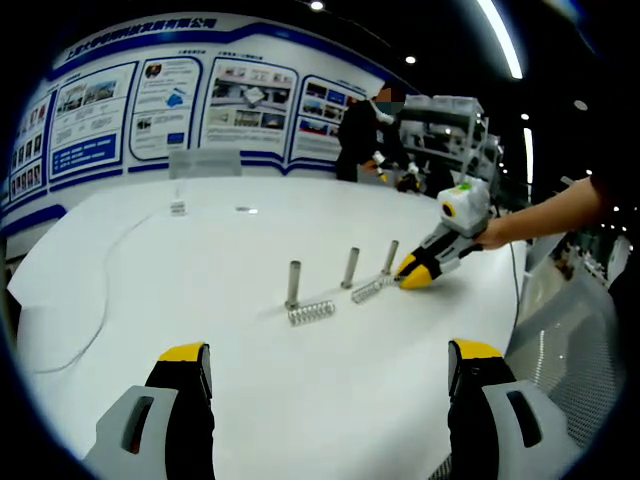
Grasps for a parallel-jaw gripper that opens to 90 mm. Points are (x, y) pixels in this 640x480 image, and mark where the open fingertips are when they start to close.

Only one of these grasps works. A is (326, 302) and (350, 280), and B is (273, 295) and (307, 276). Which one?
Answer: B

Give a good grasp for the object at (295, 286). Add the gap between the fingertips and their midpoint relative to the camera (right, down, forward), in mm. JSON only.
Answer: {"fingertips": [[282, 277], [307, 296]], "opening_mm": 41, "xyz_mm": [-35, 46, 226]}

